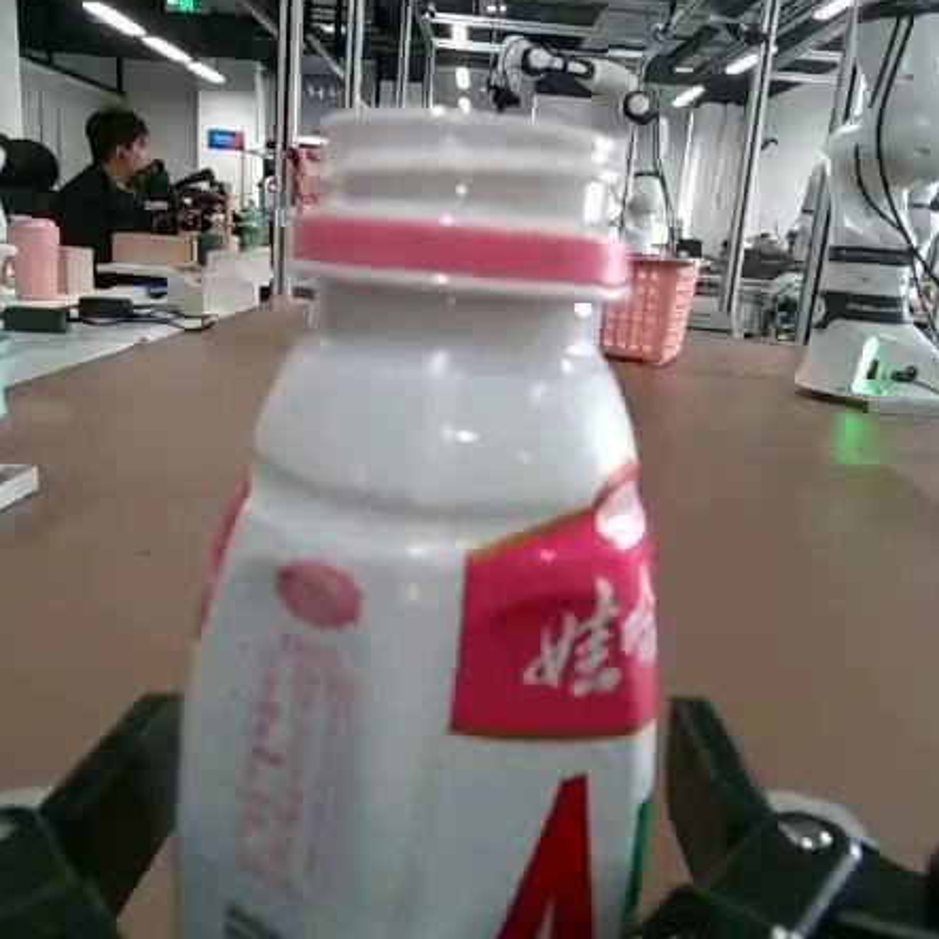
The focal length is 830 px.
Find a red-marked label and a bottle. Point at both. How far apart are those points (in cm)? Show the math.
Red-marked label: pixel (560, 605), depth ~ 8.6 cm
Bottle: pixel (418, 749), depth ~ 8.4 cm
Difference across the image ~ 2.1 cm
Depth difference = 8.6 - 8.4 = 0.2 cm
Total distance = sqrt(difference across the image**2 + depth difference**2) = sqrt(2.1**2 + 0.2**2) = 2.1 cm
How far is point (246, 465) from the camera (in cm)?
62.4
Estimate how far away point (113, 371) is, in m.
0.92
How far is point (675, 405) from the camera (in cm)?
99.7
